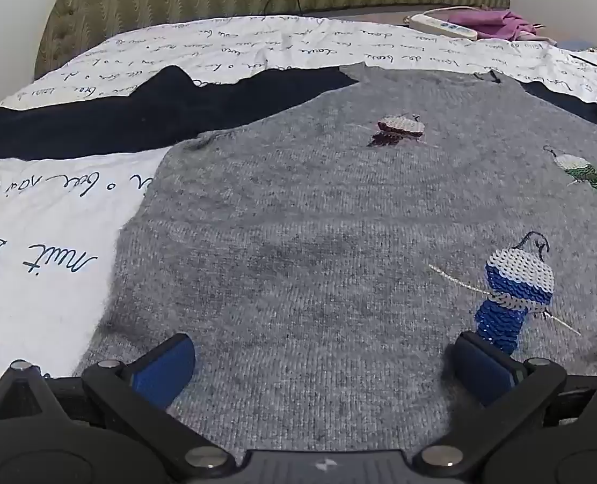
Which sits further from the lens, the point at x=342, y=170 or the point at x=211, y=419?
The point at x=342, y=170 is more distant.
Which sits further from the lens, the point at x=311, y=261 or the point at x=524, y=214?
The point at x=524, y=214 is more distant.
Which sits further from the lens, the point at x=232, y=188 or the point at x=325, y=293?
The point at x=232, y=188 is more distant.
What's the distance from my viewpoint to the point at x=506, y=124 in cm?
Its depth is about 28.2 cm.
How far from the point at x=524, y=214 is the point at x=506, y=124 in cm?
My estimate is 13.6 cm.
